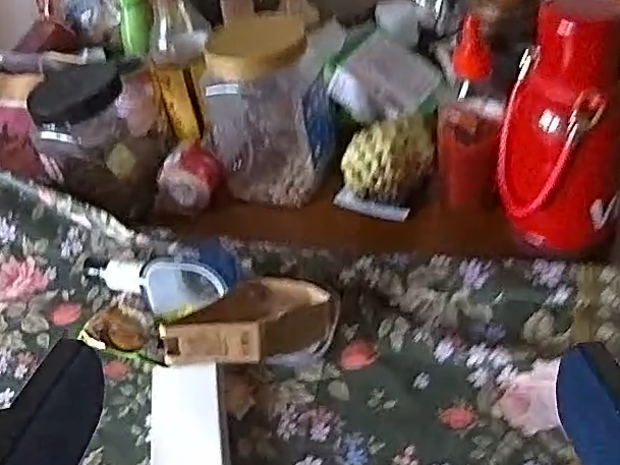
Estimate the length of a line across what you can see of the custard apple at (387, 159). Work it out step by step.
Actual span: about 7.3 cm
Endpoints: (378, 123), (399, 203)
Apparent span = sqrt((399 - 378)^2 + (203 - 123)^2) = 83 px
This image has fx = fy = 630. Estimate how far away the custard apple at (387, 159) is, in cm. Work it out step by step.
Distance = focal length * actual span / apparent span = 630 * 7.3 / 83 = 55.4 cm
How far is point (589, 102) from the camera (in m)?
0.391
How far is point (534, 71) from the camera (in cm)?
43.3
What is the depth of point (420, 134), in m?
0.553
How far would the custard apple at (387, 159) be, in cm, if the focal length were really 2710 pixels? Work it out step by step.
Distance = focal length * actual span / apparent span = 2710 * 7.3 / 83 = 238.3 cm
